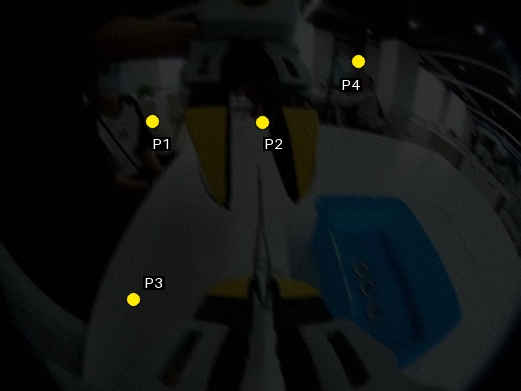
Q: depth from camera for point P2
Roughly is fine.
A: ~0.57m.
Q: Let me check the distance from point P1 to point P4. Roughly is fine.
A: ~3.16m.
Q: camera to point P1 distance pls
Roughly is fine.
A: ~2.54m.
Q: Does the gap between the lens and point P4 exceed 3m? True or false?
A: False.
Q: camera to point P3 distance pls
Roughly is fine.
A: ~0.12m.
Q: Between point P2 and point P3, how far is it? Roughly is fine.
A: ~0.59m.
